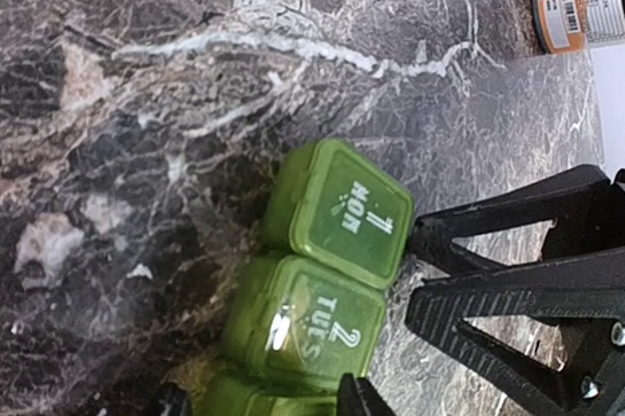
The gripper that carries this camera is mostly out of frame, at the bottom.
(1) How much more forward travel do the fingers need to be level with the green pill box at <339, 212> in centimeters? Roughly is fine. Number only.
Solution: 3
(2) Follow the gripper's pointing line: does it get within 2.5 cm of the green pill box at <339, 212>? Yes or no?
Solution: No.
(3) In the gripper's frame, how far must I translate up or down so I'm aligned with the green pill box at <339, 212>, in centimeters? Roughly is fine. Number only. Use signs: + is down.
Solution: -3
